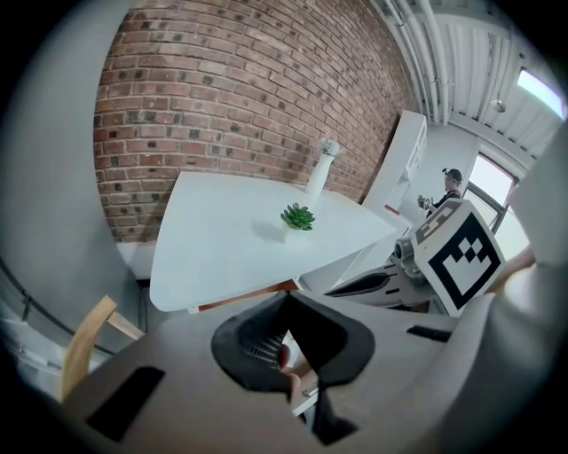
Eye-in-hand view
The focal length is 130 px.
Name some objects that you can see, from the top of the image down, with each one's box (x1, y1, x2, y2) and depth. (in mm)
- white vase: [305, 153, 335, 201]; 721 mm
- green potted succulent: [280, 203, 315, 243]; 268 mm
- white vase: [283, 223, 312, 245]; 283 mm

